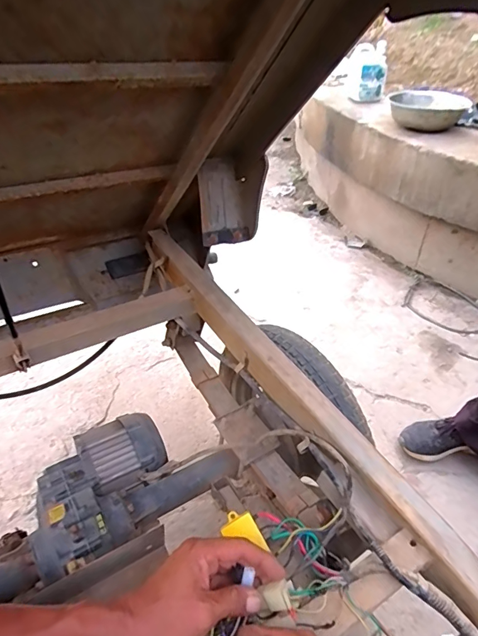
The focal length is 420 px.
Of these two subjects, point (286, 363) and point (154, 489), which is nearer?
point (286, 363)

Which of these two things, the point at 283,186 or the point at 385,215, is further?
the point at 283,186

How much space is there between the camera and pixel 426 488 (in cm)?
97.2

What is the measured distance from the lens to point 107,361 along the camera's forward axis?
127.9cm

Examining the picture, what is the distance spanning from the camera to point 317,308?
1478 millimetres

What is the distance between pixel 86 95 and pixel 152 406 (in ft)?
2.757

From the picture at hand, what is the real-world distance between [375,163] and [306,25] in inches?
42.61

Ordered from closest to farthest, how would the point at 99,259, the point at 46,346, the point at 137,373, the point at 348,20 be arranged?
the point at 348,20 < the point at 46,346 < the point at 99,259 < the point at 137,373

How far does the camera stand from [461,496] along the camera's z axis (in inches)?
37.15

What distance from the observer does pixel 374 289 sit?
5.162 ft

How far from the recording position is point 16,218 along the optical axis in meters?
0.718

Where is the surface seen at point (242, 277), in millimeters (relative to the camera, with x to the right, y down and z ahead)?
(14, -151, 1597)

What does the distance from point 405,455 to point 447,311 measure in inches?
25.64

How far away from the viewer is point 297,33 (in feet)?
1.797

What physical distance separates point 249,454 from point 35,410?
71.9cm

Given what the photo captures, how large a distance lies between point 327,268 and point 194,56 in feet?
4.015

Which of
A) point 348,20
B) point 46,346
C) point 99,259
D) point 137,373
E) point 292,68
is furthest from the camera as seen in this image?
point 137,373

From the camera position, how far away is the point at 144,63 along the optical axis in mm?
498

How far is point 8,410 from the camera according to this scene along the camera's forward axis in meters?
1.155

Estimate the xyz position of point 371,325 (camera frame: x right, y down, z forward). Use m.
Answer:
(0.446, 0.027, 1.413)

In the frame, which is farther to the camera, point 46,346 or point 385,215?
point 385,215

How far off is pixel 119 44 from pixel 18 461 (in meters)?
0.966

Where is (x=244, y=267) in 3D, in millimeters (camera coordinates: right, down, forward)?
(21, -189, 1618)
